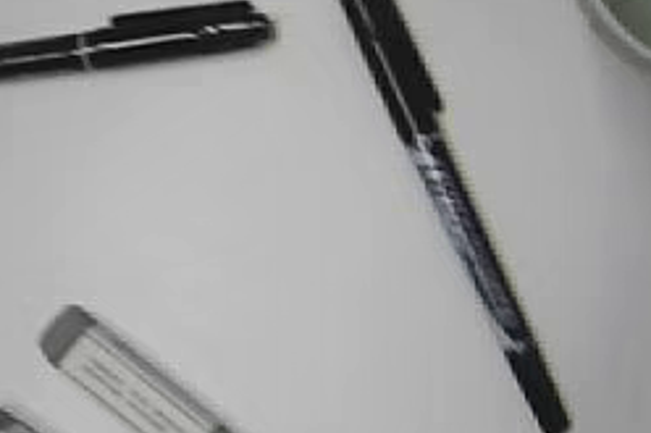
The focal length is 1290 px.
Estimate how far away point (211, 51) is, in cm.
35.4
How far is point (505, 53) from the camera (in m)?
0.354
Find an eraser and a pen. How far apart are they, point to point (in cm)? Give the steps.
Eraser: at (108, 368), depth ≈ 35.5 cm
Pen: at (413, 98), depth ≈ 34.9 cm
Offset across the image ≈ 11.2 cm
Depth offset = 35.5 − 34.9 = 0.6 cm
Total distance = √(offset across the image² + depth offset²) = √(11.2² + 0.6²) = 11.2 cm
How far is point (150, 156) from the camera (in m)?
0.360
